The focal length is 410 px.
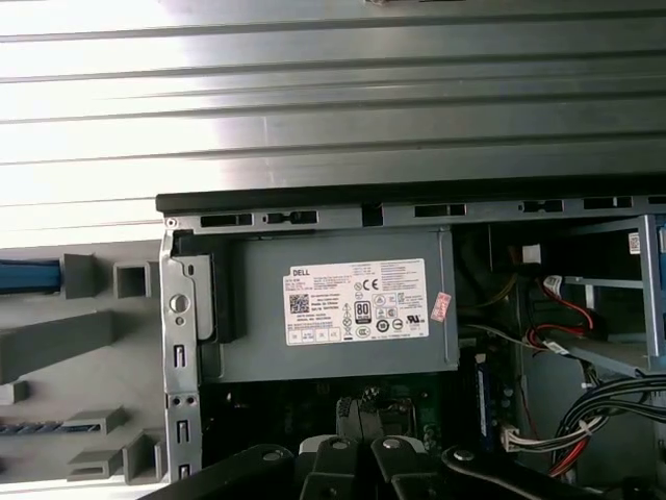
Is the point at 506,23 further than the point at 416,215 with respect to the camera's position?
Yes

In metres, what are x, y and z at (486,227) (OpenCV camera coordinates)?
(0.085, -0.015, 0.228)

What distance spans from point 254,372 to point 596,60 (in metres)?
0.42

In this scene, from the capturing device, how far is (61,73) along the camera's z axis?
37.8 centimetres

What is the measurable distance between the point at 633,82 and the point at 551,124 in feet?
0.29

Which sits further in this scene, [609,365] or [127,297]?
[127,297]

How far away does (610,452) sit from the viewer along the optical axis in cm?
37.5

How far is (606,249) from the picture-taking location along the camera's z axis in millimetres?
260

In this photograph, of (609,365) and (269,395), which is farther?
(269,395)

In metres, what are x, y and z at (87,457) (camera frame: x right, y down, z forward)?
(-0.210, 0.174, 0.349)

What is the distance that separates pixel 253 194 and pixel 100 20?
307 mm

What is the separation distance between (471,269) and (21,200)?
41.8cm

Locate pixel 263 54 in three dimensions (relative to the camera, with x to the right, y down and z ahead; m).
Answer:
(-0.064, -0.186, 0.381)

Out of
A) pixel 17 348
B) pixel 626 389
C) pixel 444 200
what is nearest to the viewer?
pixel 444 200

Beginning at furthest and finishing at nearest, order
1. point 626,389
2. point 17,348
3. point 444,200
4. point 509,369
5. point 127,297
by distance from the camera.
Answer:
1. point 509,369
2. point 127,297
3. point 626,389
4. point 17,348
5. point 444,200

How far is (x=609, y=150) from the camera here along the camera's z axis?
0.38 m

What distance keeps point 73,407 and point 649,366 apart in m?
0.43

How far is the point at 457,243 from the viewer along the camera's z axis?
1.226ft

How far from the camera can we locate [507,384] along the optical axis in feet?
1.19

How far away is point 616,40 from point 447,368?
0.37 m

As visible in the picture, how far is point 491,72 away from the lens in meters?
0.38

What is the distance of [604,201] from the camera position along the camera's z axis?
0.715 ft

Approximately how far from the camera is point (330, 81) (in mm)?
381
